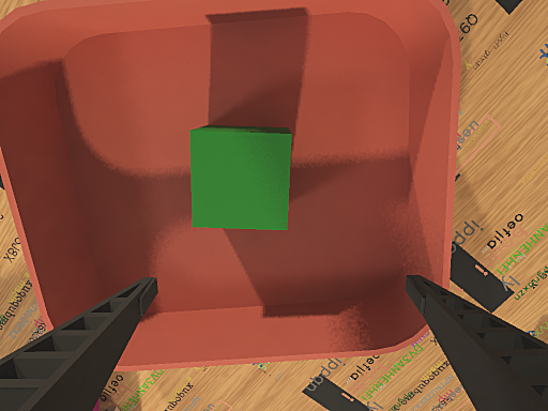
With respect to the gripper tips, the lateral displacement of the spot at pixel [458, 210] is fourteen centimetres right.
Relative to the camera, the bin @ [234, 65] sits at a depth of twenty-four centimetres.
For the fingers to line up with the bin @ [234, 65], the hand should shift three centimetres left.
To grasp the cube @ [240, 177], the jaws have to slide left.
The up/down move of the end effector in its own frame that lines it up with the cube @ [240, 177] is two centimetres up.
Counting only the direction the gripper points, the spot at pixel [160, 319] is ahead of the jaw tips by thirteen centimetres.
